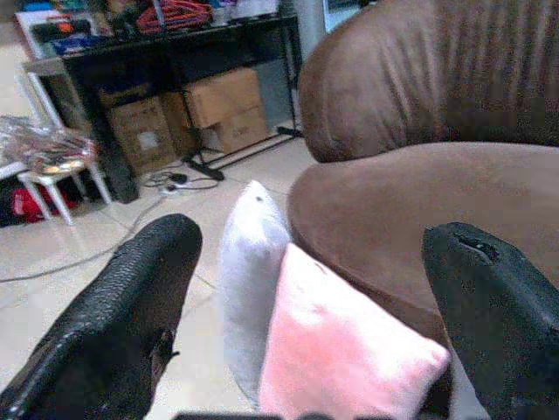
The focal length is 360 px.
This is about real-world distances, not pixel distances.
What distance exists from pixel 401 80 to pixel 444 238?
765 mm

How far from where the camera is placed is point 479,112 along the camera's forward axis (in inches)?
29.41

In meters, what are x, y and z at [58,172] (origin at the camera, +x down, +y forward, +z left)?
(-0.153, 1.511, 0.952)

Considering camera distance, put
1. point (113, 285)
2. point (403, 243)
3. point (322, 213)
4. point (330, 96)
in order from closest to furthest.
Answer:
1. point (113, 285)
2. point (403, 243)
3. point (322, 213)
4. point (330, 96)

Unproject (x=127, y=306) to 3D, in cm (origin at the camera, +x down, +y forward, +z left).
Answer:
(1.8, 6.4, 2.8)

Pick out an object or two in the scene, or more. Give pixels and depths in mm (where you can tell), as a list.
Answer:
- dark table [167, 48]
- white stool [57, 167]: 1511 mm

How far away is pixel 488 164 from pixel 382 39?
0.35 m

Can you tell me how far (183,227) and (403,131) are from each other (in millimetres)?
792

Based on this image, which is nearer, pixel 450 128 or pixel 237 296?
pixel 237 296

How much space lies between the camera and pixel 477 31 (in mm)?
721

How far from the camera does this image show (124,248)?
77 millimetres

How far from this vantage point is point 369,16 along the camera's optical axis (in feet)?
2.52

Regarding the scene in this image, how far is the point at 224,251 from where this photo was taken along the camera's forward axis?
644 mm

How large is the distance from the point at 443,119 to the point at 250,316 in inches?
23.26

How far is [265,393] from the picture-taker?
577mm

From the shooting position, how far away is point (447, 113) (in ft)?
2.56

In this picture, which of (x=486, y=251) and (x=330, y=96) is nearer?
(x=486, y=251)

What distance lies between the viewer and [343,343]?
1.437 ft
